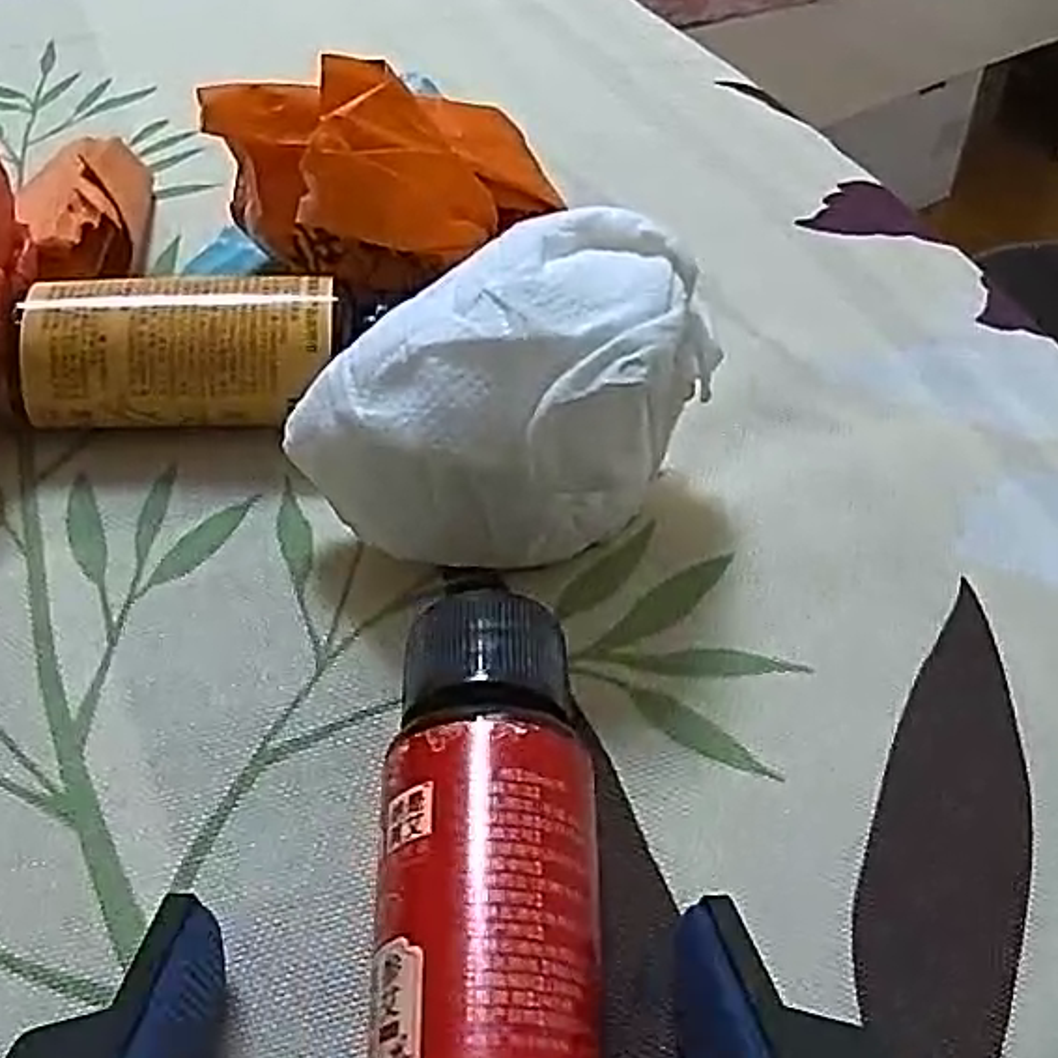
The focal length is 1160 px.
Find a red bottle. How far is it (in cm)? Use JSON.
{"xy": [485, 1025], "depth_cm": 10.0}
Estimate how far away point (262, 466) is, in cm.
17.6
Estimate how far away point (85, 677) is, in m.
0.149
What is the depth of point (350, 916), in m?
0.130
